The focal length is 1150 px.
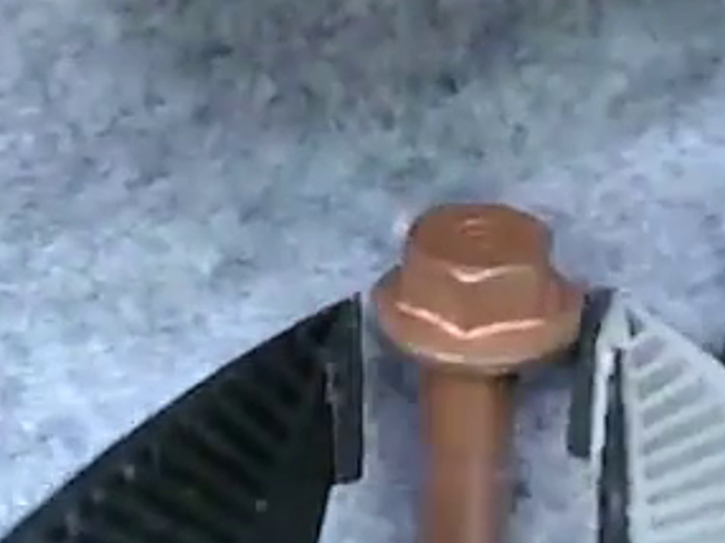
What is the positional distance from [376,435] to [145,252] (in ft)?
0.114

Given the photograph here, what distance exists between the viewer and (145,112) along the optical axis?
11.7 cm

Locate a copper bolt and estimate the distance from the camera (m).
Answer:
[472, 293], 0.111 m

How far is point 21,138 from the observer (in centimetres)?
11.9

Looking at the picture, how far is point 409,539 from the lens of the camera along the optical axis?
0.465ft

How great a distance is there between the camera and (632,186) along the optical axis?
0.118 meters

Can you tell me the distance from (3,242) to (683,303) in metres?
0.073

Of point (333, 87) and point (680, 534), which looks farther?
point (333, 87)

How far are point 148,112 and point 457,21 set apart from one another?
3.3cm

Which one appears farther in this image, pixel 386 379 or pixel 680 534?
pixel 386 379

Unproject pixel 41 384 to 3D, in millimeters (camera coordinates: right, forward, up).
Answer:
(-35, 131, -12)

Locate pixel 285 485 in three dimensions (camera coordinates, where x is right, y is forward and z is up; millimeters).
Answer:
(-7, 104, -19)

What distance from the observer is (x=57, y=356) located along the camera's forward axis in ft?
0.423

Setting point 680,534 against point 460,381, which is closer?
point 680,534

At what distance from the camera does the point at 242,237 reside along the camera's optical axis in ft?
0.399

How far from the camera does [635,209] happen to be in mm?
119

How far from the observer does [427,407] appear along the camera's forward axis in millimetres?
120
